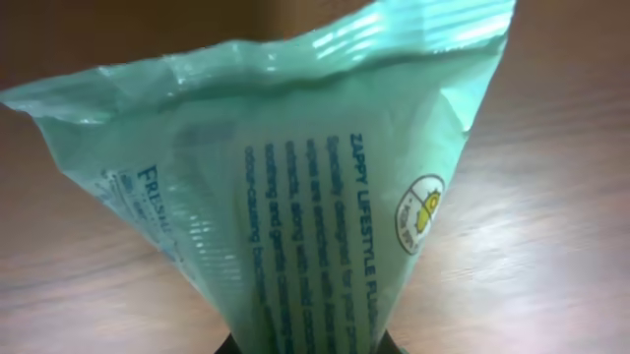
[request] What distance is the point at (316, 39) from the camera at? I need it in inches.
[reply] 4 inches
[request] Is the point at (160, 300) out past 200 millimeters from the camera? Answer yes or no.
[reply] no
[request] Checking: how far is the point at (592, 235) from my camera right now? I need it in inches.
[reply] 5 inches
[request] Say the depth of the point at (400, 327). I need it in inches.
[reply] 6 inches
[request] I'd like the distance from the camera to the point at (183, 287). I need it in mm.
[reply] 152 millimeters
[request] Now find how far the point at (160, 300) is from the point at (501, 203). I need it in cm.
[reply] 16 centimeters
